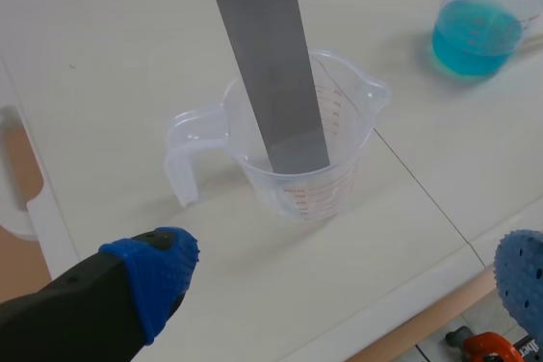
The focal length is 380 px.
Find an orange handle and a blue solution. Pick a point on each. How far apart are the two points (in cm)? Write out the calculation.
Orange handle: pixel (488, 343), depth ≈ 44.1 cm
Blue solution: pixel (478, 35), depth ≈ 31.2 cm
Difference across the image ≈ 30.3 cm
Depth difference = 44.1 - 31.2 = 12.9 cm
Distance = sqrt(difference across the image^2 + depth difference^2) = sqrt(30.3^2 + 12.9^2) = 32.9 cm
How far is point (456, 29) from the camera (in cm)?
31.7
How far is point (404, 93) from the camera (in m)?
0.337
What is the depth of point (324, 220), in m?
0.283
